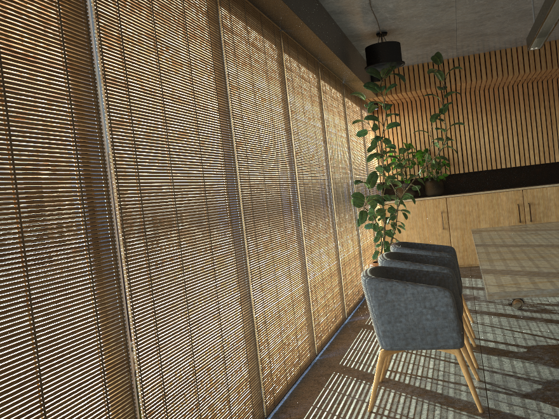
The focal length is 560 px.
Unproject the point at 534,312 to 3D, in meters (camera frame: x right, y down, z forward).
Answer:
(2.77, 1.11, 6.07)

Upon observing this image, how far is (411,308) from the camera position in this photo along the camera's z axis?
3716 millimetres

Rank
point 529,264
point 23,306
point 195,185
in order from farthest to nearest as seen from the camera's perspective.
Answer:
1. point 529,264
2. point 195,185
3. point 23,306

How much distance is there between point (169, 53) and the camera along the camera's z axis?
306 cm

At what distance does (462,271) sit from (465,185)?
6.22 ft

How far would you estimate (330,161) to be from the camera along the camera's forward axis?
21.8 feet

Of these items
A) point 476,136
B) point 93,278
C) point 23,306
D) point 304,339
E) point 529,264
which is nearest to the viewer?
point 23,306

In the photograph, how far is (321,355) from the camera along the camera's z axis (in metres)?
5.33

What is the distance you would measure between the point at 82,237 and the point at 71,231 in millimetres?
70

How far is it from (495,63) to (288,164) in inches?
210

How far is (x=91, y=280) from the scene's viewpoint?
2232 mm

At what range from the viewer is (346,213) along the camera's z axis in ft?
23.8

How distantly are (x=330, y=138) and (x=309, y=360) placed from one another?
2.87 meters

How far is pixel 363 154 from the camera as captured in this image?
9.08 metres

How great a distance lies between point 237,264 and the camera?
366 centimetres

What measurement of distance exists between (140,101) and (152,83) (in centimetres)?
18

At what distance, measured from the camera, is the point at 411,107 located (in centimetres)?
1065

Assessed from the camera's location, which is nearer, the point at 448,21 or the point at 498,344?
the point at 498,344

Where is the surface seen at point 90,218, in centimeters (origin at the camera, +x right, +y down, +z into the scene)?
(-76, 4, 227)

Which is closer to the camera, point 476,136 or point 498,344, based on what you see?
point 498,344

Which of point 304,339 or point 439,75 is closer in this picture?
point 304,339

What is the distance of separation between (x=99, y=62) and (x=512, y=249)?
337cm

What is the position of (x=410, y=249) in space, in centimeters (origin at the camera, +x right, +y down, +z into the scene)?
(128, 39, 549)
